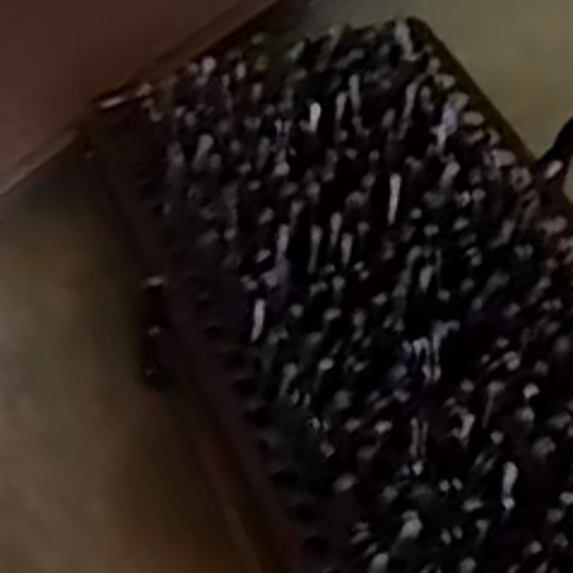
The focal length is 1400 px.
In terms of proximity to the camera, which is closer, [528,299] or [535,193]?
[528,299]

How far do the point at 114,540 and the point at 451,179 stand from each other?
17.0 centimetres

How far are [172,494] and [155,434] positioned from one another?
0.03m

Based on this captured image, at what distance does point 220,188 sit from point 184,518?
0.375 feet

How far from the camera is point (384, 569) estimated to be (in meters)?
0.40

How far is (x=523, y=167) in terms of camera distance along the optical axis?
0.52 metres

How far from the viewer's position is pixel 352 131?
0.51 meters

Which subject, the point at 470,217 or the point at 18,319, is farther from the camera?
the point at 18,319

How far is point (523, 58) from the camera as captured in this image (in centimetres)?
68.4

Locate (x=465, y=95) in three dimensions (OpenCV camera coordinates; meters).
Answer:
(0.069, -0.074, 0.540)

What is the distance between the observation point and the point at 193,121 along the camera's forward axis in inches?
20.63

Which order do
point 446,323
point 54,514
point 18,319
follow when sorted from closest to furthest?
1. point 446,323
2. point 54,514
3. point 18,319

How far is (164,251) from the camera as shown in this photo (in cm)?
49.0

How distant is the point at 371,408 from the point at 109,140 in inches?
6.97

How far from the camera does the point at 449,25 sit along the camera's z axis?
26.75 inches

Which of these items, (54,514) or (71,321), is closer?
(54,514)

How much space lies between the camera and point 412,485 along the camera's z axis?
41.2 centimetres

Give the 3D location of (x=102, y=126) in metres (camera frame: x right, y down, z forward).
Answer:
(-0.073, -0.064, 0.550)

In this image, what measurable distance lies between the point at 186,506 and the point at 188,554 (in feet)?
0.06

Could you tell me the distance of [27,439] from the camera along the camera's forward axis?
0.52m

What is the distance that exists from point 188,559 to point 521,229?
157mm

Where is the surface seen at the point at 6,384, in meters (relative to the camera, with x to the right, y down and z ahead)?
(-0.107, 0.037, 0.532)

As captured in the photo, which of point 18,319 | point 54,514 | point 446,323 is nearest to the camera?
point 446,323
